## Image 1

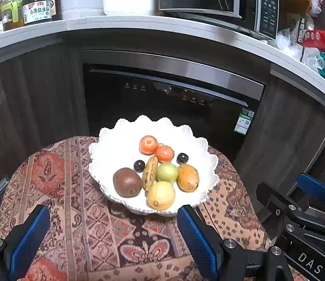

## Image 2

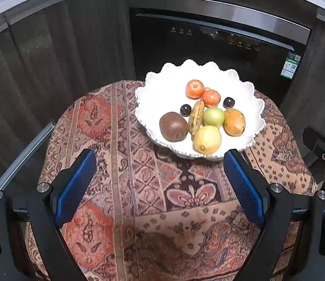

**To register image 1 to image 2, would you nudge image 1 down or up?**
up

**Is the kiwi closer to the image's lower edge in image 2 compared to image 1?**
no

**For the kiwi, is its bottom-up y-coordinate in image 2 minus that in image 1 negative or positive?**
positive

